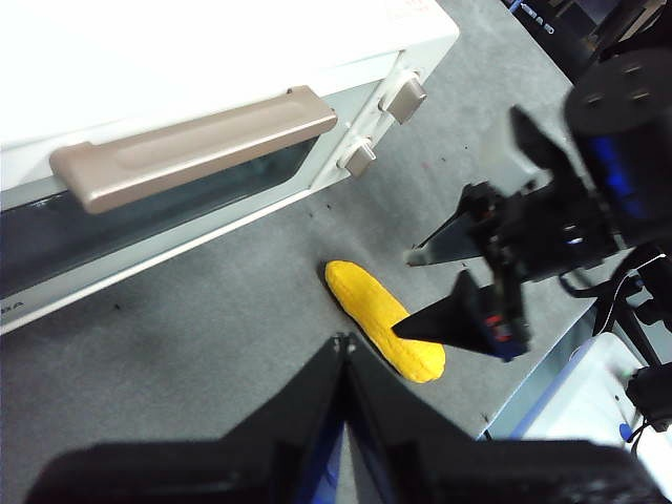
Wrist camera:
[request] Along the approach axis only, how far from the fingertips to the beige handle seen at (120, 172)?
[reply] ~8.0cm
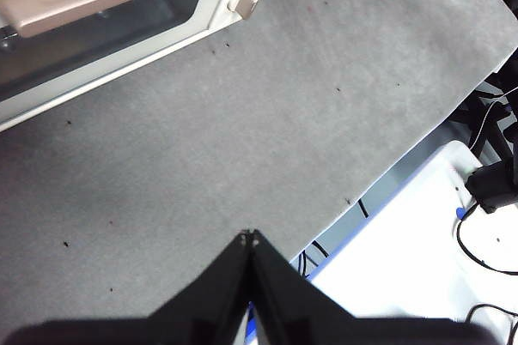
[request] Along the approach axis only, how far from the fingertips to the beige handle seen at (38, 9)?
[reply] ~12.7cm
